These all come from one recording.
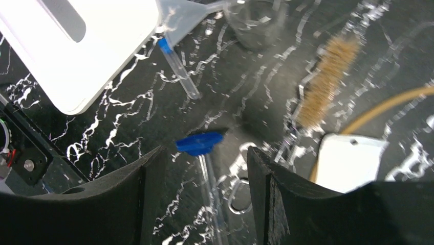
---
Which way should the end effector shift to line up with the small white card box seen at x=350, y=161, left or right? right
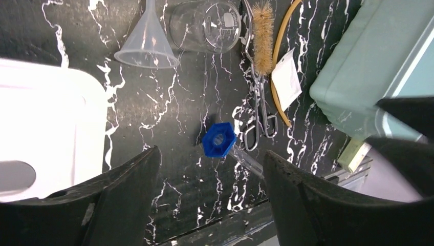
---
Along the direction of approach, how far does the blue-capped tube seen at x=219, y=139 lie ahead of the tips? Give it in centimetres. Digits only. 10.3
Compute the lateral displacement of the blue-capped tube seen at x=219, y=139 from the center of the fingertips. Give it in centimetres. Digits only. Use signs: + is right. 1.1
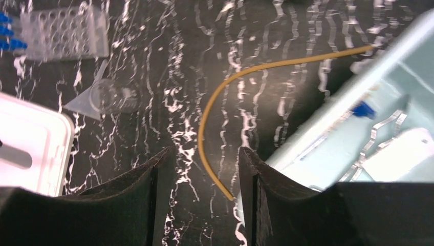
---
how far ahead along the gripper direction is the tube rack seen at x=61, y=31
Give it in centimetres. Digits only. 27.7
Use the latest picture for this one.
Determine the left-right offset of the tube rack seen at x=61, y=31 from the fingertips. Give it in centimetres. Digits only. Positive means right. -25.0
